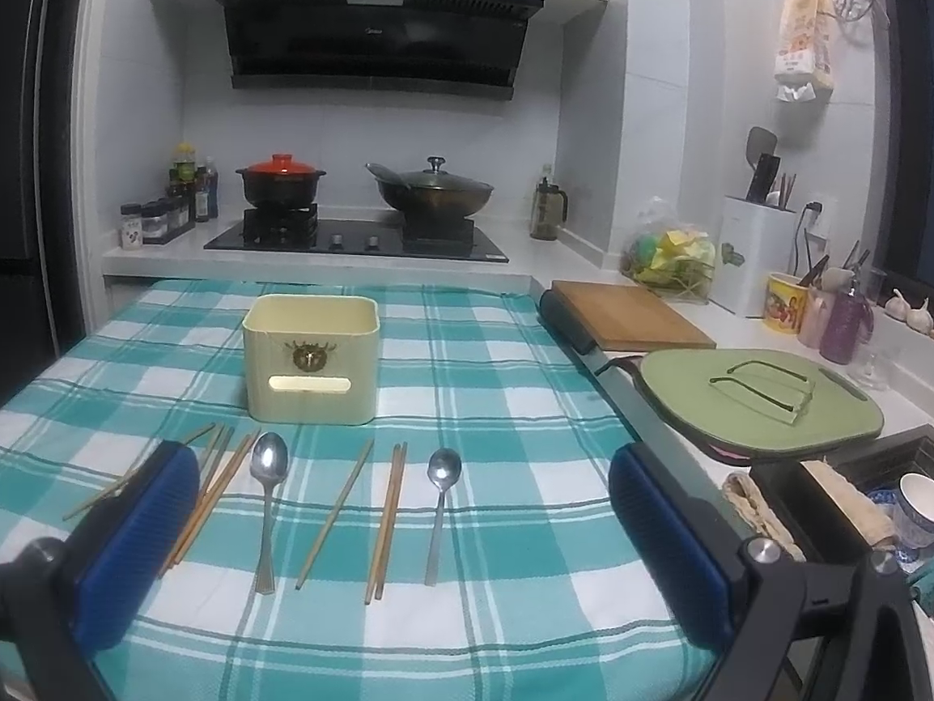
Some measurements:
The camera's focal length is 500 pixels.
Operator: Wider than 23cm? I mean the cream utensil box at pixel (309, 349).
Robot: No
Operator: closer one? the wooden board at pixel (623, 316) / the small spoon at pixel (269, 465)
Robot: The small spoon
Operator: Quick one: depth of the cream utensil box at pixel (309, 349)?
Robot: 56.2cm
